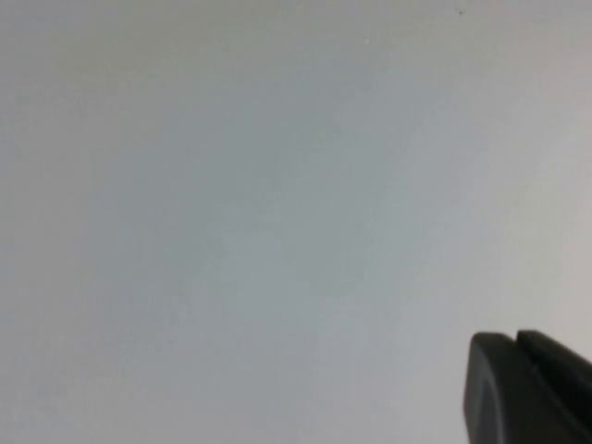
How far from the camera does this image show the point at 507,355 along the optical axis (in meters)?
0.098

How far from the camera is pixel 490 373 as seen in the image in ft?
0.316

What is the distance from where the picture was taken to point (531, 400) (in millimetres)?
83

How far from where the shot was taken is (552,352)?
0.327 ft

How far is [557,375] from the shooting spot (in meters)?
0.092
